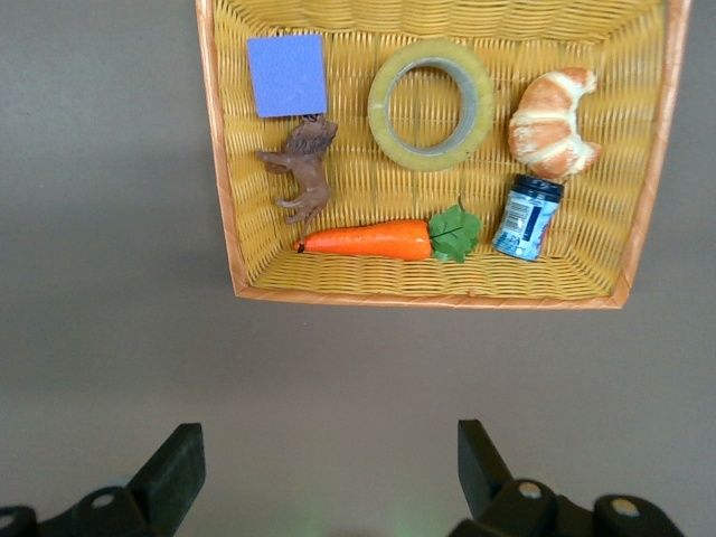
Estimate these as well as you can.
Is the gripper on the left-hand side of the yellowish translucent tape roll? (Y/N)
Y.
Of the orange carrot seen at [398, 239] and the yellow wicker tray seen at [628, 39], which one is farther from the gripper's fingertips?
yellow wicker tray
Horizontally in the image, is the yellow wicker tray seen at [628, 39] on the left or the right of the toy carrot seen at [449, 237]?
right
Gripper should approach the toy carrot seen at [449, 237]. Up or down in the image?
up
